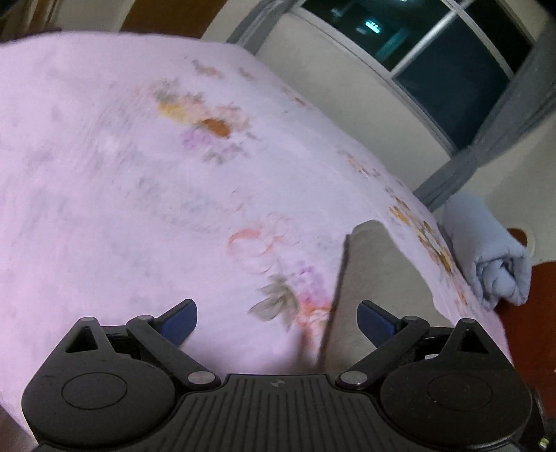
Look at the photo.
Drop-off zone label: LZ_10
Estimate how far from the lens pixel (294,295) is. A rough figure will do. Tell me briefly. Roughly 22 cm from the viewpoint.
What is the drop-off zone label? LZ_10
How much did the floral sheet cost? The photo can't tell.
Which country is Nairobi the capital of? Kenya
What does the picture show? A wide-angle view over a pale pink floral-patterned sheet with a greyish-brown cloth item on it, seen from behind a black gripper.
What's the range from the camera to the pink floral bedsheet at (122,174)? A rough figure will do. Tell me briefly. Depth: 18 cm.
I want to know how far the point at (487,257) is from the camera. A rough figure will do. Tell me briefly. Around 83 cm.
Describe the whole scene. A pale pink sheet with a floral pattern covers a large flat surface, and a greyish-brown cloth item lies on it. A bluish-grey bundle of fabric sits at the right, and a dark window with grey curtains is in the background. Black gripper parts fill the bottom edge.
